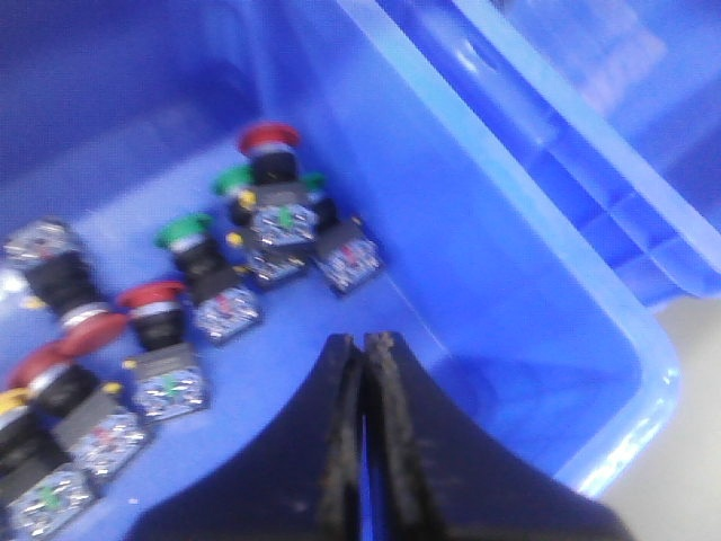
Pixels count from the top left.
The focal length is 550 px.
Operator: farther from camera: the point at (223, 455) than the point at (257, 107)?
Robot: no
Operator: The point at (408, 372) vs the point at (337, 242), which is nearer the lens? Answer in a sentence.
Robot: The closer one is the point at (408, 372).
Operator: What is the distance between the camera and the point at (416, 18)? No need to be exact. Answer in a sentence.
Robot: I'd say 0.29 m.
Operator: camera to the point at (208, 449) distance pls
No need to be exact. Tell me briefly.
Robot: 0.32 m.
